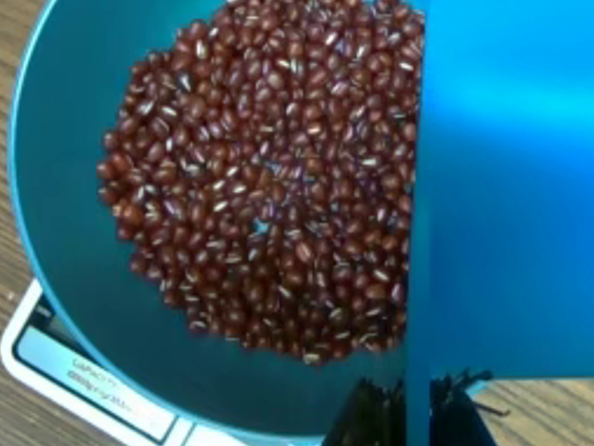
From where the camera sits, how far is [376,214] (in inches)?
10.25

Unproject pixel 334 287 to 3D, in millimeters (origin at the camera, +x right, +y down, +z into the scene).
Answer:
(13, 21, 258)

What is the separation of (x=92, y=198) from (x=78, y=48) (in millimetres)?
46

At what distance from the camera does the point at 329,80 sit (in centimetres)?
26.0

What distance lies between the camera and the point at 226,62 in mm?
262

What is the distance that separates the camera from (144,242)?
0.255m

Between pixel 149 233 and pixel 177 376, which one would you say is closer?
pixel 177 376

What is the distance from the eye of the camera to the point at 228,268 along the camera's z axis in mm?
259

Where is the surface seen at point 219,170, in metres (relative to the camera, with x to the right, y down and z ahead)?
(-0.025, -0.018, 0.264)

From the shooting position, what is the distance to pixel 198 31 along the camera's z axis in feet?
0.865

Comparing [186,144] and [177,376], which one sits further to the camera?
[186,144]

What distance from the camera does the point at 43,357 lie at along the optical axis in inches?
12.18

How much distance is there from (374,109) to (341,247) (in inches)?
1.92

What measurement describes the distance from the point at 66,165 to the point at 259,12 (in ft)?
0.264

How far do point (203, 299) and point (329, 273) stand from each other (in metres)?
0.041

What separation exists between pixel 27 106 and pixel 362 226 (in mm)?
109

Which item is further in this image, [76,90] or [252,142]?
[252,142]

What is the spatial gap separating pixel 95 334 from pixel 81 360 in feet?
0.305

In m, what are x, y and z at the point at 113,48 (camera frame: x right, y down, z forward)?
(-0.057, -0.056, 0.250)

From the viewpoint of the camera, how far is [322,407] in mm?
226

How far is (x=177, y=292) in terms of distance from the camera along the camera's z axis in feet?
0.826
